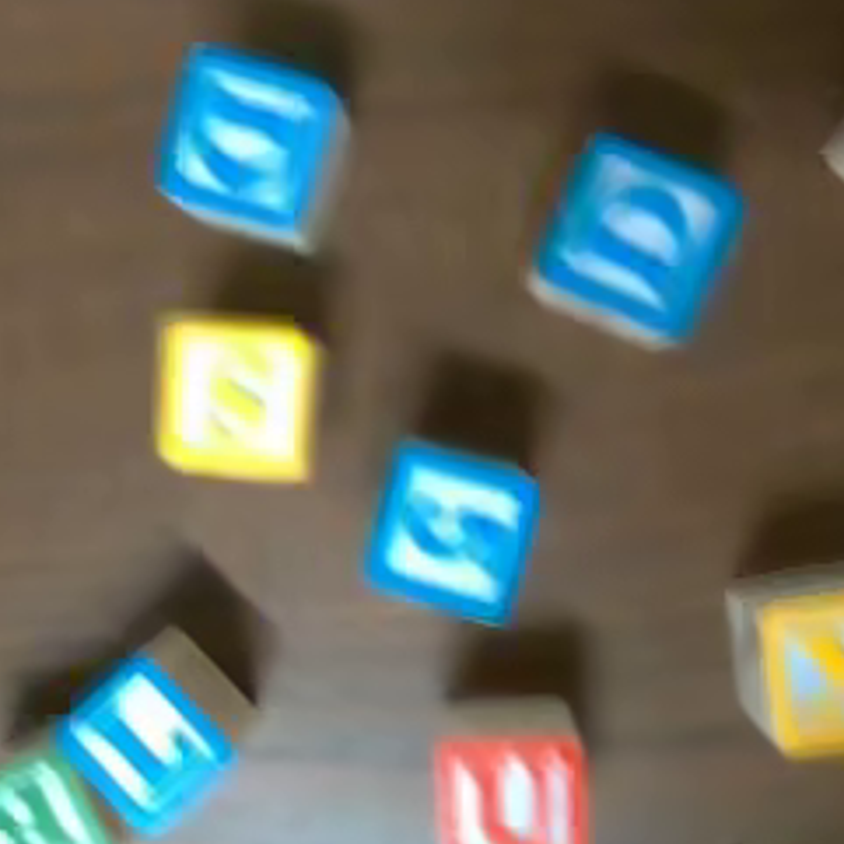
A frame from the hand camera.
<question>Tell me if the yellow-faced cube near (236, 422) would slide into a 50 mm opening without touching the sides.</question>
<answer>yes</answer>
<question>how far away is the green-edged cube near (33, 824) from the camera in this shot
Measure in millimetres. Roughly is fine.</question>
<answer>256 mm</answer>
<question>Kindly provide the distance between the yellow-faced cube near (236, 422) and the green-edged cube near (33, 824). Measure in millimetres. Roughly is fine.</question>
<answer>102 mm</answer>
